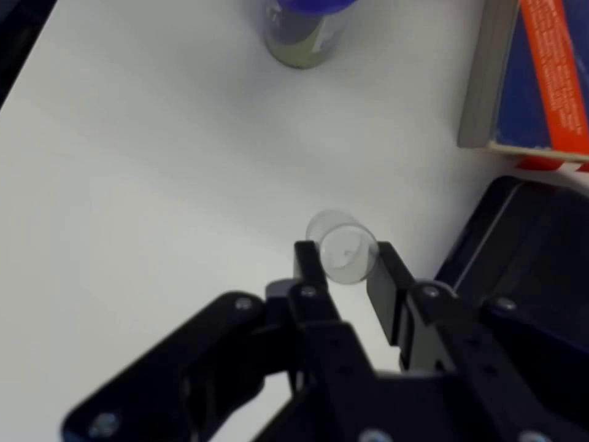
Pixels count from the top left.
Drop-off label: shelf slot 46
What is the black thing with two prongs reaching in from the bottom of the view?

A robot gripper.

Estimate how far from the lens the surface at x=108, y=121 is. No need to be exact.

33 centimeters

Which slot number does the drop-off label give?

Slot 46.

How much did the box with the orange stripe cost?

The photo can't tell me that.

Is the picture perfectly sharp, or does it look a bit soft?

A bit soft and blurry.

I'm trying to tell which is farther from the camera, the surface at x=337, y=373 or the white table at pixel x=109, y=202.

the white table at pixel x=109, y=202

Which is closer to where the photo was taken from, the surface at x=564, y=271 or the surface at x=357, y=175?

the surface at x=564, y=271

